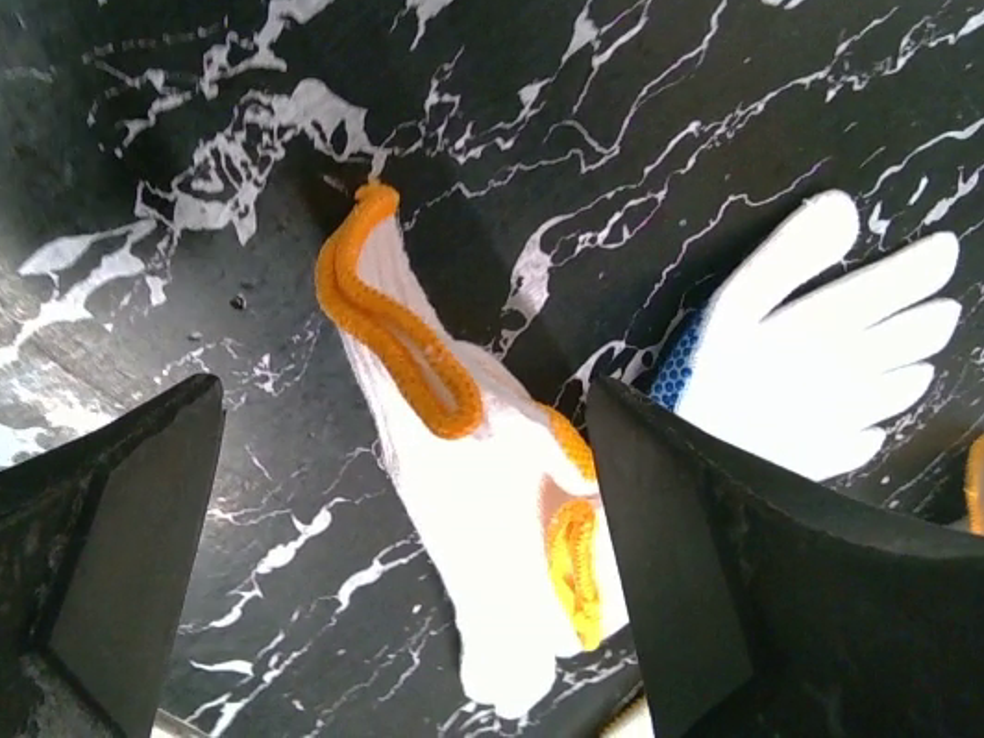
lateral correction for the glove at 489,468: 2.4 centimeters to the right.
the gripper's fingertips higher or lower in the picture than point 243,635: Higher.
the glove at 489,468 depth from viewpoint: 20.7 centimeters.
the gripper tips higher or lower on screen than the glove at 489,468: Higher.
